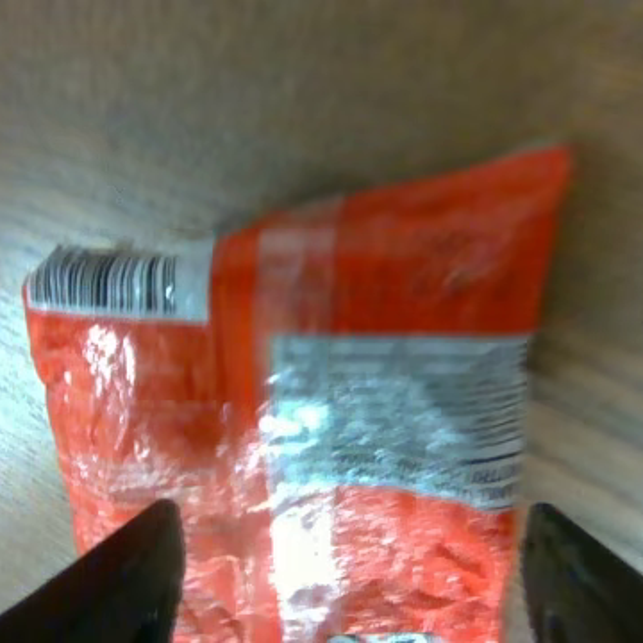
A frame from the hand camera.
Tell me whether the jaws would still fall short of the red snack packet at [277, 365] once pushed 1 in along their axis.
Answer:
No.
In the image from the wrist camera, what shift lines the gripper up on the red snack packet at [277, 365]? No need to be exact. Tell me briefly.
Answer:
Approximately 0 in to the left and 1 in up.
